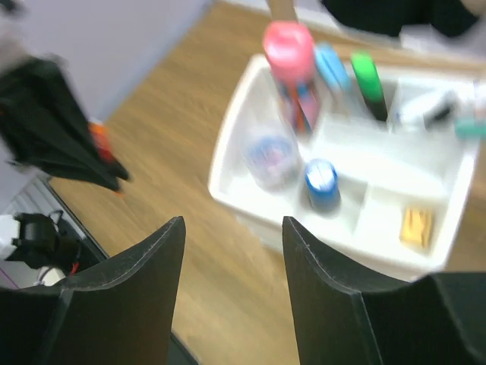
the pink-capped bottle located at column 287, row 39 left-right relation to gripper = right
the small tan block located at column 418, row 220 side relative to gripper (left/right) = right
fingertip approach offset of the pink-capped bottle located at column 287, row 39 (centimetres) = 17.0
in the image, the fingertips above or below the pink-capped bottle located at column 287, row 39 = below
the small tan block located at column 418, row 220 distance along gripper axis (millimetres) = 65
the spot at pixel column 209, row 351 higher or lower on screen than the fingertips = lower
